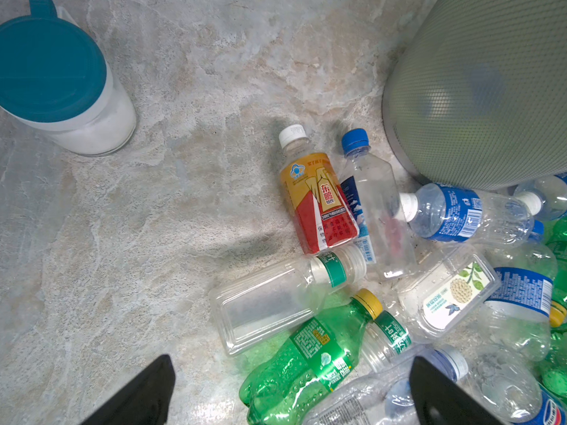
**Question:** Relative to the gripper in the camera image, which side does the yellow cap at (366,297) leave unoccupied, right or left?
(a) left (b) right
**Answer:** (a)

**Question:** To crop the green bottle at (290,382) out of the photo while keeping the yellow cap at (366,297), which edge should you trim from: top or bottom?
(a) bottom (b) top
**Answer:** (a)

